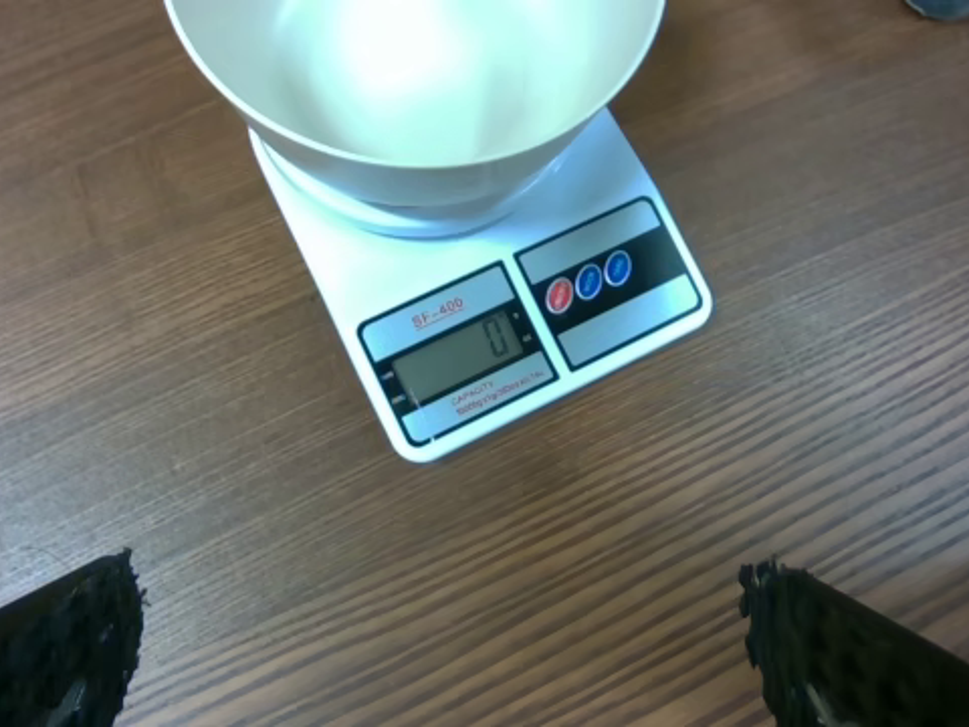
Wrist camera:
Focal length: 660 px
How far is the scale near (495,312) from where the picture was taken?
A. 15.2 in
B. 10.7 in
B.
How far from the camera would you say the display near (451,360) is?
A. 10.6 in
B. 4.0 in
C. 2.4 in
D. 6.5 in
A.
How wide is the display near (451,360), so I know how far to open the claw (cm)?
2.0 cm
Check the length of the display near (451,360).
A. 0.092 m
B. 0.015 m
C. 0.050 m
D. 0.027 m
C.
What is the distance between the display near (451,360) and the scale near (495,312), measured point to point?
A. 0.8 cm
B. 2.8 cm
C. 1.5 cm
B.
